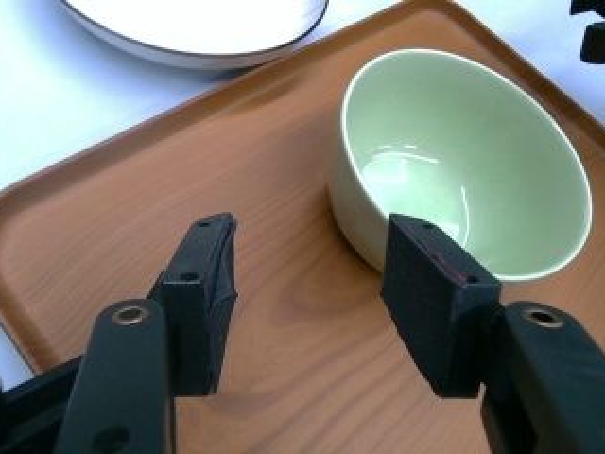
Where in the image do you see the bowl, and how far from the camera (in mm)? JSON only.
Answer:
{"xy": [464, 161], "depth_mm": 242}

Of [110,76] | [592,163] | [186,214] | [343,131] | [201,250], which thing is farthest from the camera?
[592,163]

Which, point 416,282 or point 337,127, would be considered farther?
point 337,127

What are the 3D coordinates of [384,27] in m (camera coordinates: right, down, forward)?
(0.062, -0.152, 0.317)

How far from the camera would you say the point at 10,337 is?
145mm

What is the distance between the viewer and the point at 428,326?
3.37 inches

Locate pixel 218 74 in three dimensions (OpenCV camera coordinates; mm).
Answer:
(-53, -95, 253)

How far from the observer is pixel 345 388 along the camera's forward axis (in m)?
0.19

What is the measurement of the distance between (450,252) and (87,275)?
0.503ft

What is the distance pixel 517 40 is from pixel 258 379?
0.37 metres

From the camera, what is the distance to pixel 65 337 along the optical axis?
16.1cm

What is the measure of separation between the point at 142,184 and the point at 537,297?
0.752 feet

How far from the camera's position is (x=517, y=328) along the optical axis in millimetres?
69

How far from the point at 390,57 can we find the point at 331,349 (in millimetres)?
141

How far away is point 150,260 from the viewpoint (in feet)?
0.61

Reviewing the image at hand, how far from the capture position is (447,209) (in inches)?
9.49

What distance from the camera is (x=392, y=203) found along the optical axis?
0.24 m

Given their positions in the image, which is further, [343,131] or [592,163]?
[592,163]
